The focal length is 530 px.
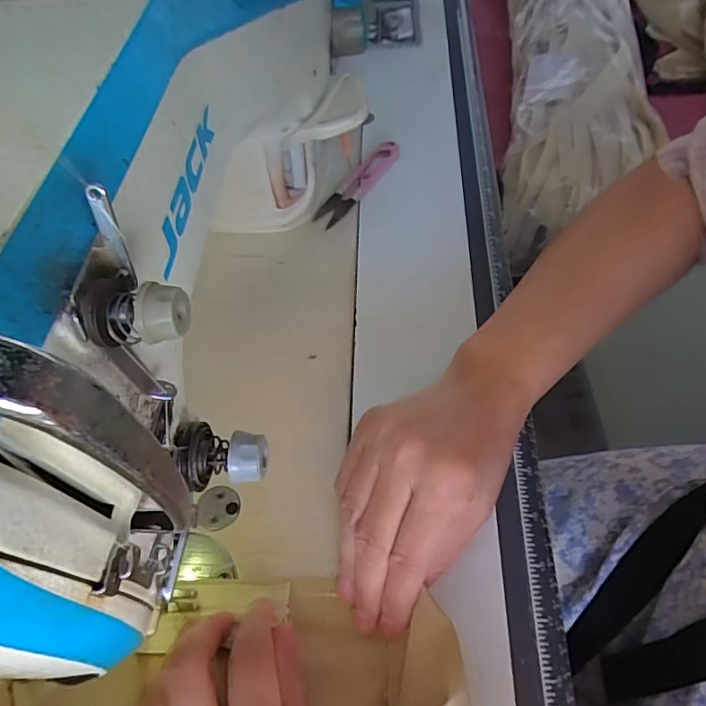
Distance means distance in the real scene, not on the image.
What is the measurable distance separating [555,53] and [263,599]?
0.802 m

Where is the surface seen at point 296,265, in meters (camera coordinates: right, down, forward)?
(-0.042, -0.065, 0.396)

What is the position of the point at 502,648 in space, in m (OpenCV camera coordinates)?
(0.071, 0.140, 0.253)

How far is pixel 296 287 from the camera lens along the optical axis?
38.4 centimetres

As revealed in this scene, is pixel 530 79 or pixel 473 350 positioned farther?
pixel 530 79

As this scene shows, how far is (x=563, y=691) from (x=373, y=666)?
9.2 cm

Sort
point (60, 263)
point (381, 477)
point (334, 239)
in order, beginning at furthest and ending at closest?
point (334, 239) > point (381, 477) > point (60, 263)

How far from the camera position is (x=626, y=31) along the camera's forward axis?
77.6 cm

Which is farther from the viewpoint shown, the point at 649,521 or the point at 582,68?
the point at 582,68

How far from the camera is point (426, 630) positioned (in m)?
0.238

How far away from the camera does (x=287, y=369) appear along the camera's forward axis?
0.351 metres

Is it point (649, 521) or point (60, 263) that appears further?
point (649, 521)

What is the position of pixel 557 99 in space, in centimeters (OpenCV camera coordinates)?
(26.9, -33.4, 69.7)

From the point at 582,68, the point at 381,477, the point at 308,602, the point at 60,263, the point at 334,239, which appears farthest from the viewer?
the point at 582,68

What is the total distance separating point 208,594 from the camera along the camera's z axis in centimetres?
27.8

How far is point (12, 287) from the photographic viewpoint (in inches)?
4.58

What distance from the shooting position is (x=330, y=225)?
1.363 ft

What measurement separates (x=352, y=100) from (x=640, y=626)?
43.7 cm

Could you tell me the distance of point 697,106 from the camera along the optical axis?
0.775m

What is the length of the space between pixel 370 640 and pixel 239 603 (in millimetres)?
69

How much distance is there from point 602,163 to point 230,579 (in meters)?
0.646

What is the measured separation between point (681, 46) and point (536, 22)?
9.40 inches

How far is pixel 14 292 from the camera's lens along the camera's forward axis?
117 millimetres
